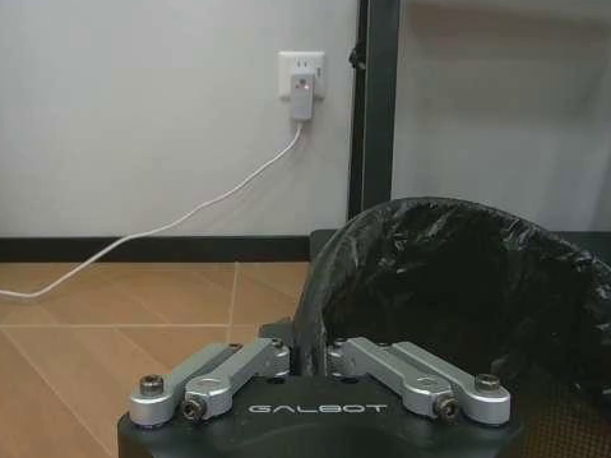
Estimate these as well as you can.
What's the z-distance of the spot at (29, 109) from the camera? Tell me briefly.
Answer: In camera coordinates, the spot at (29, 109) has a depth of 93.1 cm.
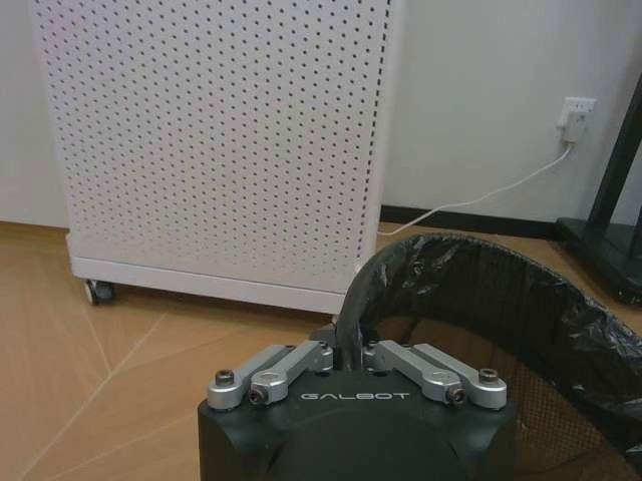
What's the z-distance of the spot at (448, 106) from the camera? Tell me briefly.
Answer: In camera coordinates, the spot at (448, 106) has a depth of 116.1 cm.
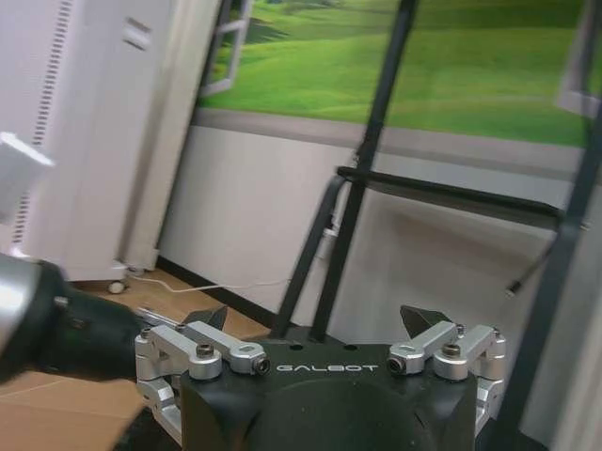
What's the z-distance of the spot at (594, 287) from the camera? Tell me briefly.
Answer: In camera coordinates, the spot at (594, 287) has a depth of 83.5 cm.
